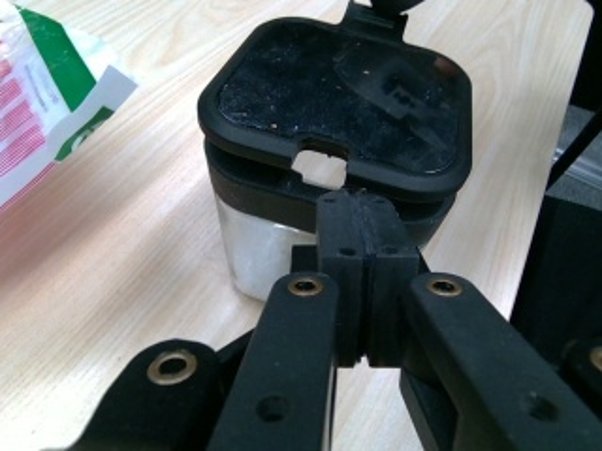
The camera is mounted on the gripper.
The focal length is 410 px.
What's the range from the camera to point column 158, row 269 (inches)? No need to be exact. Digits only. 7
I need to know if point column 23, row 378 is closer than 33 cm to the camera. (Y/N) Y
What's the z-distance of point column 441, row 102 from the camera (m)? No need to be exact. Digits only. 0.13
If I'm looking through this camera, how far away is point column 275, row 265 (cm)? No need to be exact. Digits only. 14
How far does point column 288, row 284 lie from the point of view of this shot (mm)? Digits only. 76
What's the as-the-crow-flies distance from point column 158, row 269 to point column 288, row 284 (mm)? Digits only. 125
